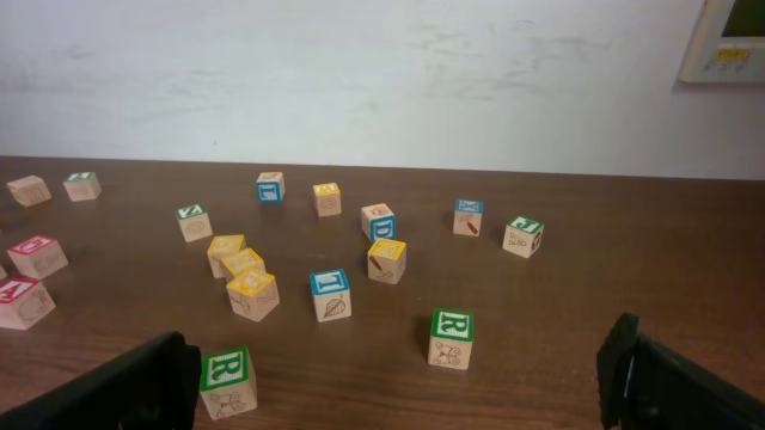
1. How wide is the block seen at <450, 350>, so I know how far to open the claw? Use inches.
1.2 inches
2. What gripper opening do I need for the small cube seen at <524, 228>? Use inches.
1.5 inches
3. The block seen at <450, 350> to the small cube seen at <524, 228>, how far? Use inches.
7.3 inches
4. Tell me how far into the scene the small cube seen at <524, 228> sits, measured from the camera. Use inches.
16.2 inches
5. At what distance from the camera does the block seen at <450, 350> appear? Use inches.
11.2 inches
